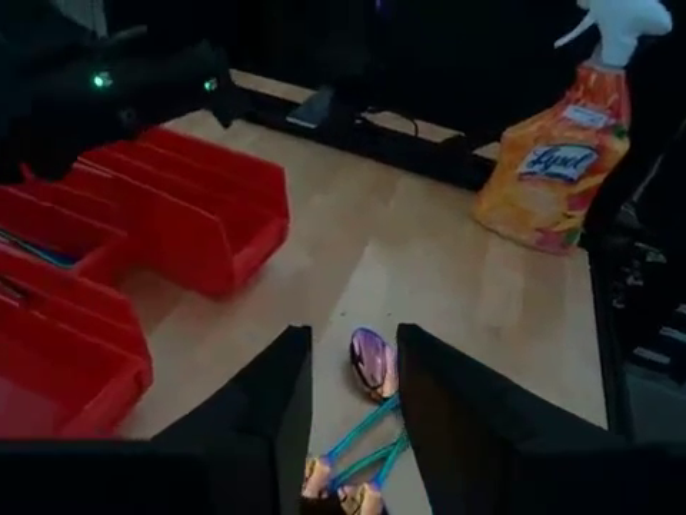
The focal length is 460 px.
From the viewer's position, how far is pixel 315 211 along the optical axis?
57.7 centimetres

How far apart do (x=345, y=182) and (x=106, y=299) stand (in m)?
0.406

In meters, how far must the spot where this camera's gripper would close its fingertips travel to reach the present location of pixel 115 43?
0.242

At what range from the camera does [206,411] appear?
0.210 feet

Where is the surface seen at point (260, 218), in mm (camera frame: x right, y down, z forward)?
(-83, -39, 461)

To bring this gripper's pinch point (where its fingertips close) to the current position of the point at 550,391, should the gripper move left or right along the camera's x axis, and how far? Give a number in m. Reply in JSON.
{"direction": "right", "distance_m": 0.185}

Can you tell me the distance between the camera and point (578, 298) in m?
0.541

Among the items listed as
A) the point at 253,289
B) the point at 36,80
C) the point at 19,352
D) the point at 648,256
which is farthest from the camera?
the point at 648,256

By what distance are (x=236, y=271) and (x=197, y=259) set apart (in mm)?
38

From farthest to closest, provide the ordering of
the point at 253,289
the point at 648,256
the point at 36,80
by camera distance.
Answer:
1. the point at 648,256
2. the point at 253,289
3. the point at 36,80

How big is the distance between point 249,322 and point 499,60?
1.827 feet

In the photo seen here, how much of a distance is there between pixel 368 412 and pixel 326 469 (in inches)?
2.58

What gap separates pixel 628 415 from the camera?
425mm

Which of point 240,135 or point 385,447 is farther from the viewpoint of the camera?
point 240,135

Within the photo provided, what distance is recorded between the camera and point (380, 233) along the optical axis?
1.851ft

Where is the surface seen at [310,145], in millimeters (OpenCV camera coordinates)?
(-51, -171, 709)

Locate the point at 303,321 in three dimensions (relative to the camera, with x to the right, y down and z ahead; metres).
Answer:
(-0.038, 0.060, 0.437)

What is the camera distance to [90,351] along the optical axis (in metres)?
0.323

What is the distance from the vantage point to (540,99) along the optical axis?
0.709 meters

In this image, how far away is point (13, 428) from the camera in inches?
12.09

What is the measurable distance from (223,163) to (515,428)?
0.441 meters

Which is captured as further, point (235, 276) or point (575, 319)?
point (575, 319)

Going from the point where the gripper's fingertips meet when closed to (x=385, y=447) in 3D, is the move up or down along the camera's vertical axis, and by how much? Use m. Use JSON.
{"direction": "down", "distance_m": 0.125}

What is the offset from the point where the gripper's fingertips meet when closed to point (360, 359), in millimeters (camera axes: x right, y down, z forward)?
(12, 66, 283)

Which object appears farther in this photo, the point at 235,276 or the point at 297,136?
the point at 297,136

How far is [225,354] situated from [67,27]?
26.2 cm

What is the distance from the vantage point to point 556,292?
541 millimetres
